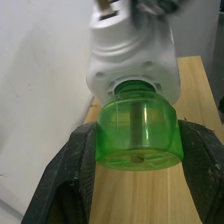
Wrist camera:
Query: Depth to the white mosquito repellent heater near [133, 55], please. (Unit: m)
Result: approximately 0.087 meters
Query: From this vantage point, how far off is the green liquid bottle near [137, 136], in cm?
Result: approximately 8.3 centimeters
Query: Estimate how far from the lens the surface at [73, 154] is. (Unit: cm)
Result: approximately 6.7 centimeters
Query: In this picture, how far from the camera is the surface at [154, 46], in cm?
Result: approximately 8.6 centimeters
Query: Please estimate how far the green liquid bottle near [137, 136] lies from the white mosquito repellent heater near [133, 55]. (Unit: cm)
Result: approximately 3.8 centimeters
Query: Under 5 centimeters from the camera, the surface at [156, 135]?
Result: nope
